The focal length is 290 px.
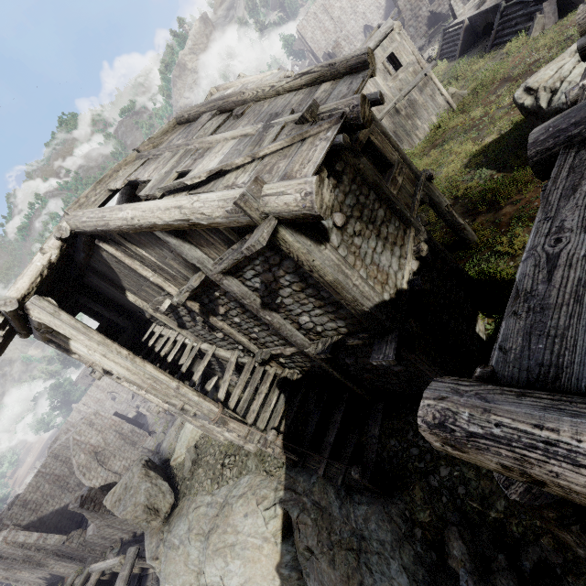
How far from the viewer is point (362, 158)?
5922 mm

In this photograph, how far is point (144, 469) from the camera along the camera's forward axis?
45.2ft

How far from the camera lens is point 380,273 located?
544cm

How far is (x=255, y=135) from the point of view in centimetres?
591

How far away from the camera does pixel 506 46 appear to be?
16.0 metres

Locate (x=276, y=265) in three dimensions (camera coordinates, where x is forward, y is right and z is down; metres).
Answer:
(5.30, -0.29, -0.49)

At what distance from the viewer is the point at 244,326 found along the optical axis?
318 inches

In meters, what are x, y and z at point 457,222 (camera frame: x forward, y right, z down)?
(8.62, 4.83, -2.09)

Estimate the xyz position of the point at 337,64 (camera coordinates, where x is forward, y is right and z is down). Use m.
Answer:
(6.54, 0.99, -5.10)

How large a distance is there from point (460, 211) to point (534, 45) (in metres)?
11.2

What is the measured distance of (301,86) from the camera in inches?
279

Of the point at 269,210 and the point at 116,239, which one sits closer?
the point at 269,210

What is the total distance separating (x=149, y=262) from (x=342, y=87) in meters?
5.90

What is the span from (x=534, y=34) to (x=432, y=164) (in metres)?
8.45

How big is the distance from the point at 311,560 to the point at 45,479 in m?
41.9

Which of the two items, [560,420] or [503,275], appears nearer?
[560,420]

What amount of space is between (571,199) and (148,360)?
37.2 feet

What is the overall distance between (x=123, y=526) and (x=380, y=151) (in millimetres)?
30254

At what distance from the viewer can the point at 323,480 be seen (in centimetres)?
812

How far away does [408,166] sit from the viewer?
7.72 metres

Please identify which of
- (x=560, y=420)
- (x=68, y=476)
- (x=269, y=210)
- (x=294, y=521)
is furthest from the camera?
(x=68, y=476)

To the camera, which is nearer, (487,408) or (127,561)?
(487,408)

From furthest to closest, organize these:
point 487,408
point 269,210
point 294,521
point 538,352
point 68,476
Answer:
point 68,476 → point 294,521 → point 269,210 → point 538,352 → point 487,408
